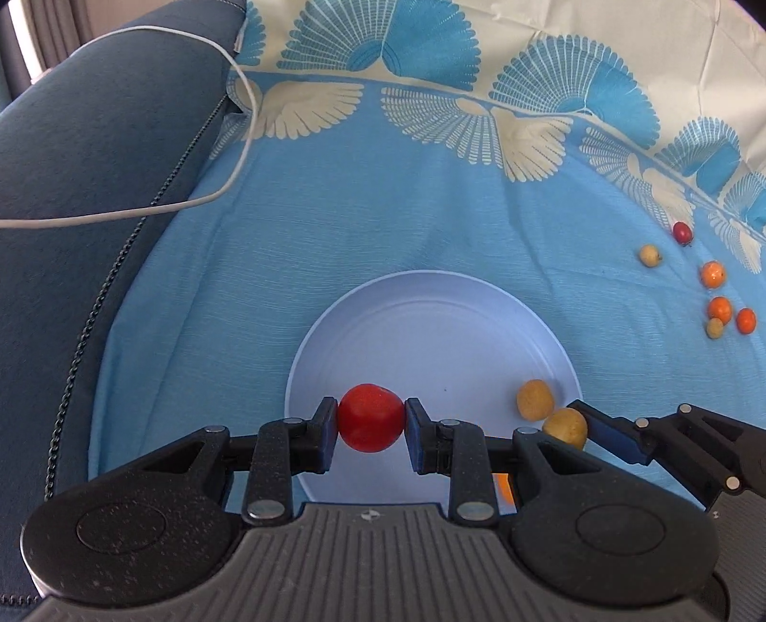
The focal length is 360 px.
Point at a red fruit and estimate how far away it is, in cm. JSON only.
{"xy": [371, 413], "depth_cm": 13.4}
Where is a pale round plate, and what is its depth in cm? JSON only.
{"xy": [448, 339], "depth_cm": 23.6}
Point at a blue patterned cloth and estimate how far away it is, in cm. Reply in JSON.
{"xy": [535, 184], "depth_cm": 34.1}
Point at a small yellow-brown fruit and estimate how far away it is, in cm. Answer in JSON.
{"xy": [568, 426], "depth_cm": 15.1}
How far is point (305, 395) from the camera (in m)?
0.195
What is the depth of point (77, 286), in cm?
16.6
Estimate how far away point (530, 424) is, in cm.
21.3
